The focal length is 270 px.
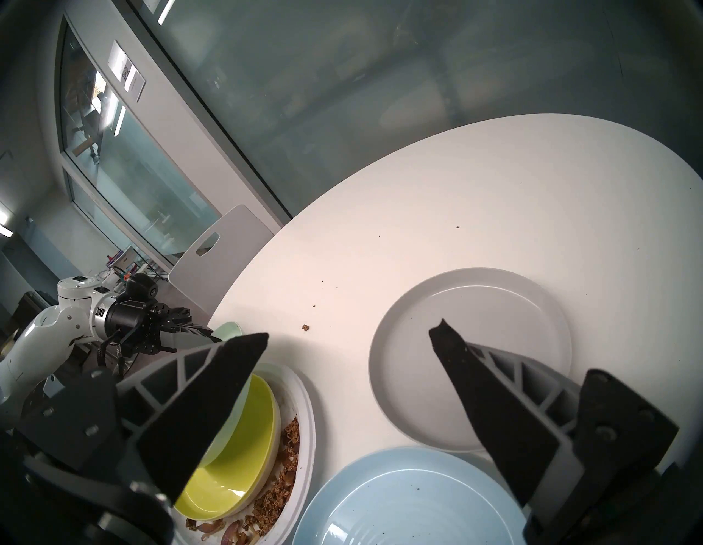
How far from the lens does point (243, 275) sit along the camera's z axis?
0.673m

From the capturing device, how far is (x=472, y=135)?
1.847ft

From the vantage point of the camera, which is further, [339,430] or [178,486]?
[339,430]

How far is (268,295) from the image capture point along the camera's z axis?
53.0cm

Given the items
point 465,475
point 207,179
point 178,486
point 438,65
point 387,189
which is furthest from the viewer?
point 207,179

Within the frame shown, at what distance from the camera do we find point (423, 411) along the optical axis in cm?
22.8

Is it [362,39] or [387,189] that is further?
[362,39]

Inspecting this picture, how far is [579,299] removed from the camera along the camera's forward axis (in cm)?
21.8

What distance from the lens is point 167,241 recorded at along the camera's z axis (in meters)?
3.198

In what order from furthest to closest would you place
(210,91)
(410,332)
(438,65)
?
(210,91), (438,65), (410,332)

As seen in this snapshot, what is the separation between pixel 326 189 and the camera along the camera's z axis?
1.164 metres

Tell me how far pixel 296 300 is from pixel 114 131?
98.72 inches

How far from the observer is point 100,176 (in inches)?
104.23

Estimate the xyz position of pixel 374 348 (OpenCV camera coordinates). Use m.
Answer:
(0.029, 0.088, 0.285)

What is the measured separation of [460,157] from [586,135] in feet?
0.754

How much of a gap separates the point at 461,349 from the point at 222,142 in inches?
52.81

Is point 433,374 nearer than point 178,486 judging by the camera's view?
No

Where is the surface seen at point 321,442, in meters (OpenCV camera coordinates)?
(-0.026, 0.179, 0.255)

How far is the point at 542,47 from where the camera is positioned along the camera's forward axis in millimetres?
470

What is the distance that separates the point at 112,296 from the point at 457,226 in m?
0.533

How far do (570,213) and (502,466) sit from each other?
13.30 inches

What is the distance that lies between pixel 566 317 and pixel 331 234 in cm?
44.4

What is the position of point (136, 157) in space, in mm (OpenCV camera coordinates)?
(-1728, -893, 1927)
